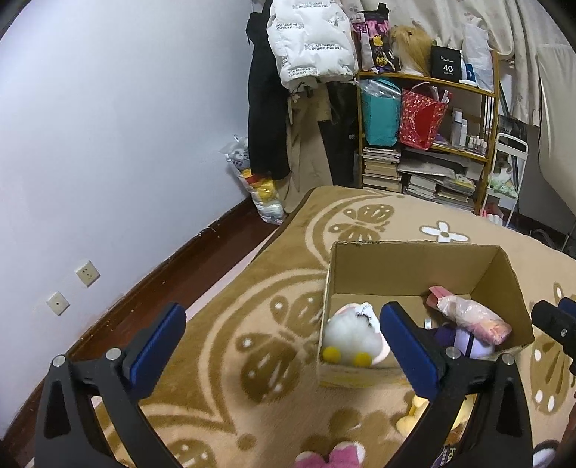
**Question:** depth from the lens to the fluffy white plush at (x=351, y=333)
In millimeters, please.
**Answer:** 182 millimeters

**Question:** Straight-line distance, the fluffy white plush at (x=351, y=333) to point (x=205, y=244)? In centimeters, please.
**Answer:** 109.0 centimeters

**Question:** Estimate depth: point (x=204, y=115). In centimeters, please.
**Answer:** 92.5 centimeters

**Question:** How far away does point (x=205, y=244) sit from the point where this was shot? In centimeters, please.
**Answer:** 115.6 centimeters

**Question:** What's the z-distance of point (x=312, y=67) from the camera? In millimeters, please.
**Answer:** 629 millimeters

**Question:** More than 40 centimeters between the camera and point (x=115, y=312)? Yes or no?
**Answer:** yes

